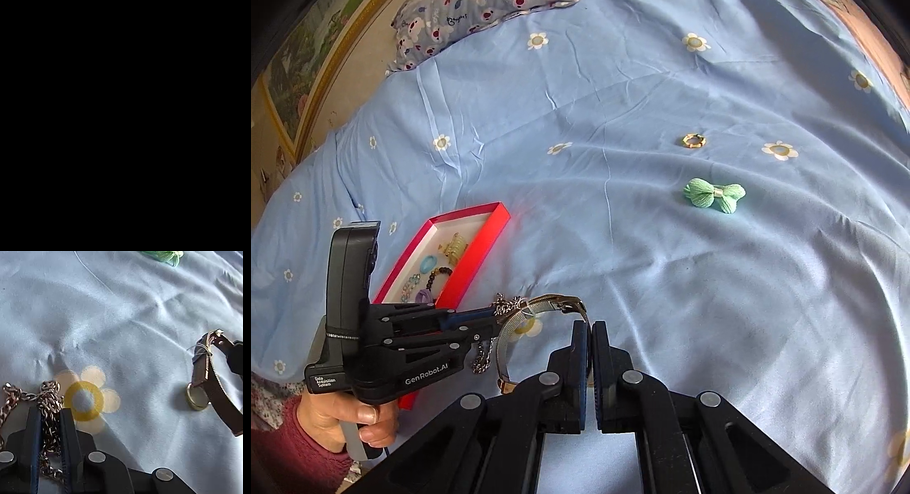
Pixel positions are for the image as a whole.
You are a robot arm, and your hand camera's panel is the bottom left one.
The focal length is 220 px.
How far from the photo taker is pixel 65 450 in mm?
85

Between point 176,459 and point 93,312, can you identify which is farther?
point 93,312

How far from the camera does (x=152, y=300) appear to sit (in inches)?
7.85

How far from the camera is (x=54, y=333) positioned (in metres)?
0.147

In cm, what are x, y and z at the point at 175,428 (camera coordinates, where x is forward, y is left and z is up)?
(14.4, -3.8, -3.7)

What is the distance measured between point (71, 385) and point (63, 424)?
0.039 metres

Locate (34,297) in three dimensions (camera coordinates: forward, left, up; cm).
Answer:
(15.3, 6.5, 5.9)

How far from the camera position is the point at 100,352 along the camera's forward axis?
0.505ft

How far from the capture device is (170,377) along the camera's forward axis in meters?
0.163

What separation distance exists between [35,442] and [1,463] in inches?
0.76

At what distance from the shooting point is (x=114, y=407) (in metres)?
0.139

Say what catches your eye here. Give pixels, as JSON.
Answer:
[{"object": "gold ring", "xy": [195, 399]}, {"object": "silver chain", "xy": [1, 420]}]

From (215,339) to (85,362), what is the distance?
8.8 centimetres

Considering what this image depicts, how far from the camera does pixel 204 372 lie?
0.344 ft

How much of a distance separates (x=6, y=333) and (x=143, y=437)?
11.4 centimetres

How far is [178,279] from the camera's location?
0.230 metres

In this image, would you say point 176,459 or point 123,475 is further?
point 176,459
